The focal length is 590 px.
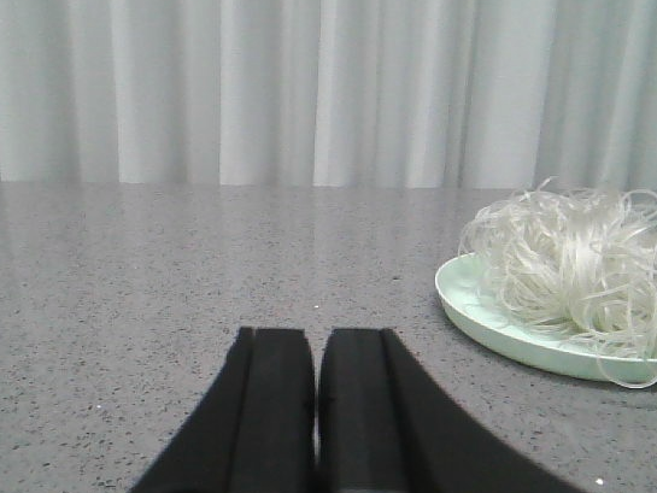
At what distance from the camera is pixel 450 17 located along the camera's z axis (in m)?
0.741

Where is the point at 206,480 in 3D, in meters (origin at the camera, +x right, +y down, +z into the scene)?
(-0.015, 0.028, 0.071)

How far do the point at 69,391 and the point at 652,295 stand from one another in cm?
32.3

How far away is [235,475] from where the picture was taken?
0.075 meters

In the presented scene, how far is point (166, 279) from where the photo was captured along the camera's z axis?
46.7cm

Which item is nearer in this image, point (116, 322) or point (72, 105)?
point (116, 322)

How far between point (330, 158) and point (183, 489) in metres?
0.735

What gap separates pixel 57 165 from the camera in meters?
0.778

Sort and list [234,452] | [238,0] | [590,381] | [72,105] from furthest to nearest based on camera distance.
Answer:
[72,105], [238,0], [590,381], [234,452]

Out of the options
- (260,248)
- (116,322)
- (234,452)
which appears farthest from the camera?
(260,248)

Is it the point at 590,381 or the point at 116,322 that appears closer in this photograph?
the point at 590,381

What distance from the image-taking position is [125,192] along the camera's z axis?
2.454ft

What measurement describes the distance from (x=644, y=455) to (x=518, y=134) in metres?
0.589

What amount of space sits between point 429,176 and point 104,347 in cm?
55.4

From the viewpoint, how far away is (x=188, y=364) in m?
0.343

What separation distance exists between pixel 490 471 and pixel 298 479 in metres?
0.024

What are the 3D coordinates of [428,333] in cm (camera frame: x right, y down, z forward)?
(6.5, 5.6, 38.8)

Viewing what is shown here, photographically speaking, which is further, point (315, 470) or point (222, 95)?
point (222, 95)

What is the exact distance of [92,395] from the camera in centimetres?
31.1

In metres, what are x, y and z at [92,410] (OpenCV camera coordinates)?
(-0.118, 0.082, 0.298)

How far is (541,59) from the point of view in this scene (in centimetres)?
76.6

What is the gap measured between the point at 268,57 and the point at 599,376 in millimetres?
567

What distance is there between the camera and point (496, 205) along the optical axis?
0.421 meters
